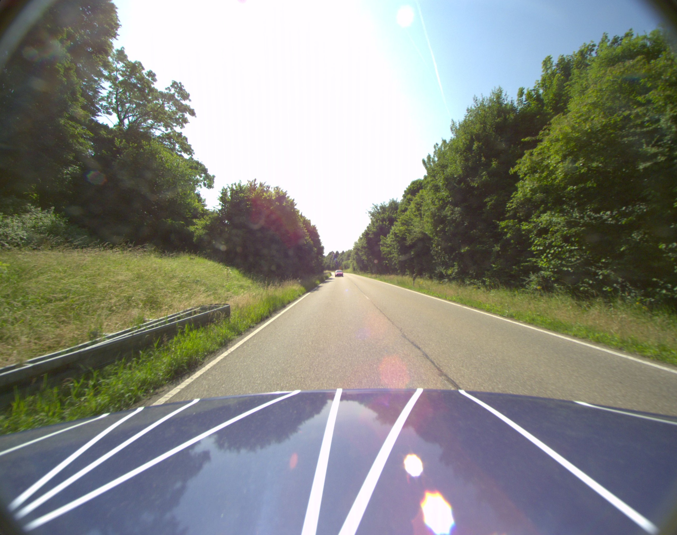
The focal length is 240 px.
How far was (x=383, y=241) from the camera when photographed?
33.1 metres

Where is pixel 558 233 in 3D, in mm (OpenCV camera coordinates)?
(7275, -1216, 7928)

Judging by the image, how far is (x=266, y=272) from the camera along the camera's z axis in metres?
20.9

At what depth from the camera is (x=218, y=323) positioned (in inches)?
206

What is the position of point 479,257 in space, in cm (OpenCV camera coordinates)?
(704, -66, 1199)

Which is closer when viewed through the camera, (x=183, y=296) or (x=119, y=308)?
(x=119, y=308)

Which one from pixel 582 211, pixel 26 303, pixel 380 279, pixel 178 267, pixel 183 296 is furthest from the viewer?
pixel 380 279

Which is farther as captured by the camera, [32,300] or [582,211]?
[582,211]

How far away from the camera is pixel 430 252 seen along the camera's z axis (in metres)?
20.3

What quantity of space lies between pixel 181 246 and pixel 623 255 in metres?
40.6

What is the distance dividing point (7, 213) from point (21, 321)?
1461 cm

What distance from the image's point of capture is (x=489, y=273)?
11.9 metres

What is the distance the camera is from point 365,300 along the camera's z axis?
12.1m

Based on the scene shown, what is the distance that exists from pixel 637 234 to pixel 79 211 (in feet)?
108

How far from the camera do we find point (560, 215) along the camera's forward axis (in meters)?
8.10

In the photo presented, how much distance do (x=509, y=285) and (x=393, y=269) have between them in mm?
20444

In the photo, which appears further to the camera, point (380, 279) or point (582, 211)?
point (380, 279)

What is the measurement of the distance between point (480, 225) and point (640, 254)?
6.77 metres

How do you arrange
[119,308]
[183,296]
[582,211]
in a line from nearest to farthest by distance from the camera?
[119,308], [582,211], [183,296]

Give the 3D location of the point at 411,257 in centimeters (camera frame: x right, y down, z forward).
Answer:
(719, -121, 2377)

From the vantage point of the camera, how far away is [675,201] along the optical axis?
4950 millimetres

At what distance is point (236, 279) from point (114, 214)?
49.0 ft

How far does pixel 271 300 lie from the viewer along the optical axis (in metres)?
9.07
